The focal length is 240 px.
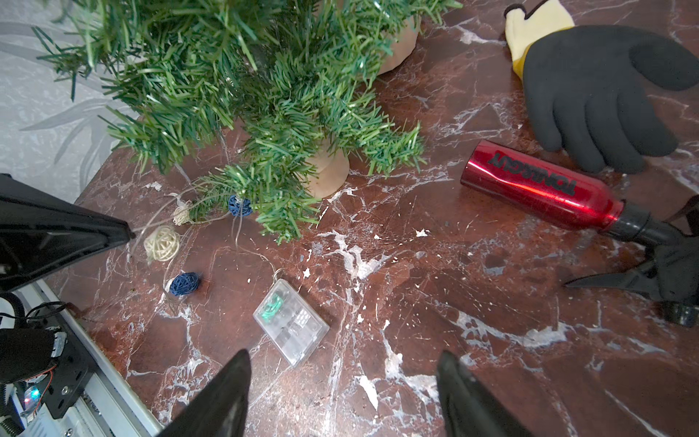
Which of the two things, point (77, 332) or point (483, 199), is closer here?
point (483, 199)

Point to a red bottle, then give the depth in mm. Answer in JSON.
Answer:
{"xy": [537, 188], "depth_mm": 219}

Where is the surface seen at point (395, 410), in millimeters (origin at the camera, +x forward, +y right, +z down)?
(225, 50, 163)

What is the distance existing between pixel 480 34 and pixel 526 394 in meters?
0.420

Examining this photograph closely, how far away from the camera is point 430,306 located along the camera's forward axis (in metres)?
0.248

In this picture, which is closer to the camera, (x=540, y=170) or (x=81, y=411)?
(x=540, y=170)

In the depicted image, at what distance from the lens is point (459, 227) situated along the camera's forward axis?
0.877 ft

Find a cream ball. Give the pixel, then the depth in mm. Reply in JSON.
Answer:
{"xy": [162, 243], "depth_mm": 403}

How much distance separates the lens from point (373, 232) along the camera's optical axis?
0.970ft

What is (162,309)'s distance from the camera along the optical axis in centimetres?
35.2

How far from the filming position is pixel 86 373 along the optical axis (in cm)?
34.1

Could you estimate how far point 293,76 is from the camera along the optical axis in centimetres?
19.9

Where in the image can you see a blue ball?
(239,205)

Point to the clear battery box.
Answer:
(289, 322)

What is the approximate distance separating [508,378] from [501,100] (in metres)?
0.291

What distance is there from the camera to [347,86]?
0.184 m

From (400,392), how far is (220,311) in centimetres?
23.6

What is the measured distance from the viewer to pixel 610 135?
0.236 metres

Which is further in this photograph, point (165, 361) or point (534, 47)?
point (165, 361)

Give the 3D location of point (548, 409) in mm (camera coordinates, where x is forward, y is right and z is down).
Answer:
(195, 166, 140)

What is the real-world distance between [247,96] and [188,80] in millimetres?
48
